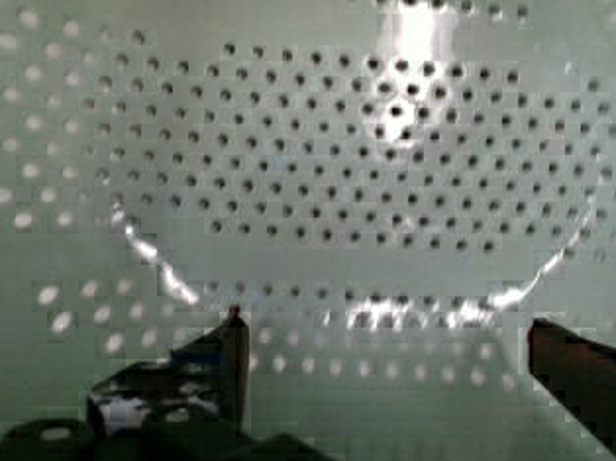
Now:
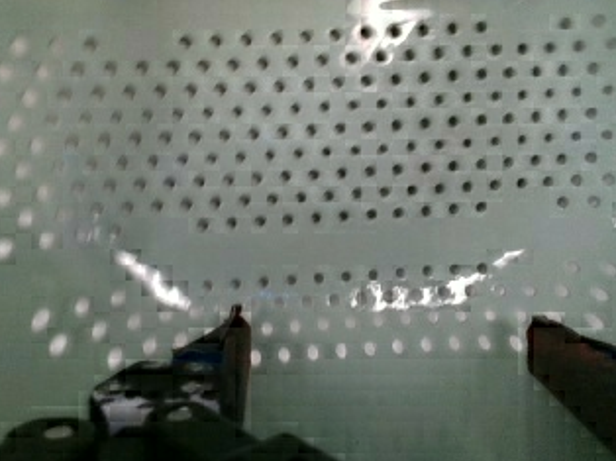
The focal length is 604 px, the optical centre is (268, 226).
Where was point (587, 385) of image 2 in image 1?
on the gripper
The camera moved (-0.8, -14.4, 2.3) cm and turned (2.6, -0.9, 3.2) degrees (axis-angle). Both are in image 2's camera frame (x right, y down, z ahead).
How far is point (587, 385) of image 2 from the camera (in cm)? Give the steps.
In image 1: it moves with the camera, so can't triangulate
Depth ≈ 14.2 cm
